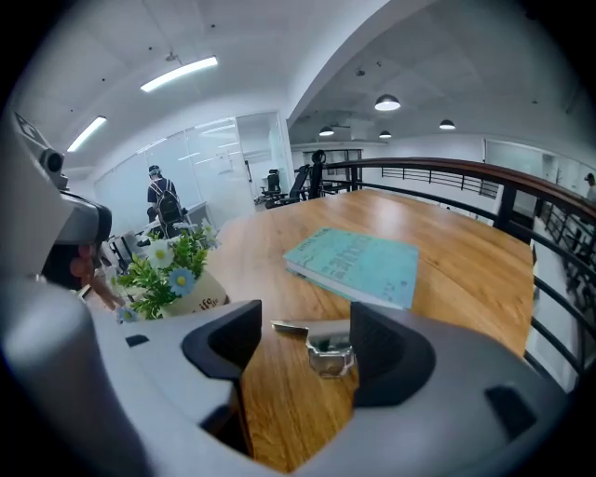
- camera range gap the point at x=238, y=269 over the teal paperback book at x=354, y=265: 9 cm
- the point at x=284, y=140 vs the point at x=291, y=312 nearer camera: the point at x=291, y=312
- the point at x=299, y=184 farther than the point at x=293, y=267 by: 198 cm
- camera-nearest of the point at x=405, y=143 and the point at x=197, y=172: the point at x=197, y=172
